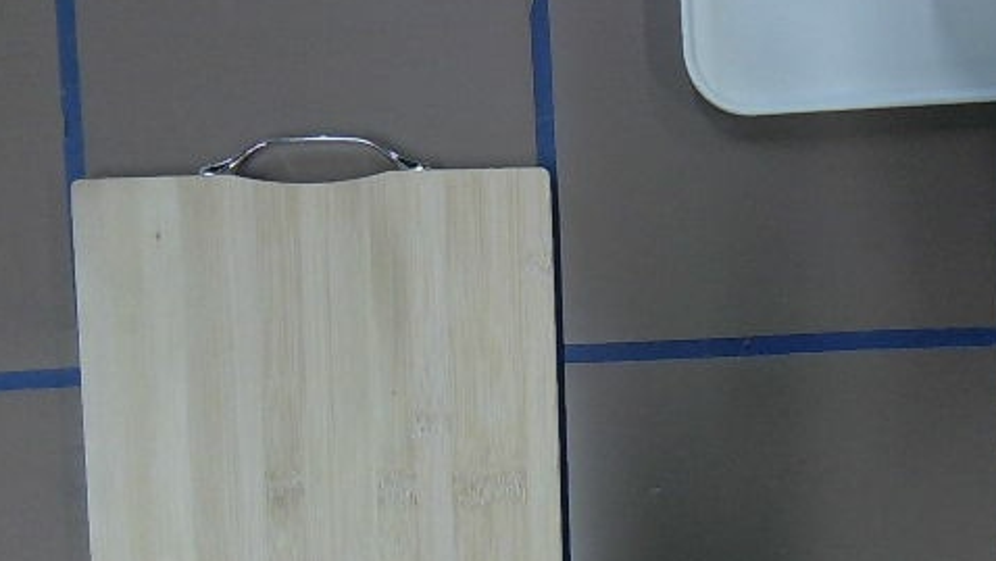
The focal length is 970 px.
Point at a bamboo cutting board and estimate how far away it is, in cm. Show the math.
Location: (319, 363)
Opposite edges: (87, 501), (560, 485)
Apparent size = √((560 − 87)² + (501 − 485)²) = 473 px
Real size ≈ 24.2 cm
Depth = focal length × real size / apparent size = 970 × 24.2 / 473 = 49.6 cm
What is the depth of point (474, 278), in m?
0.488
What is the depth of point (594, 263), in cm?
50.1
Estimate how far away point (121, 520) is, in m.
0.494
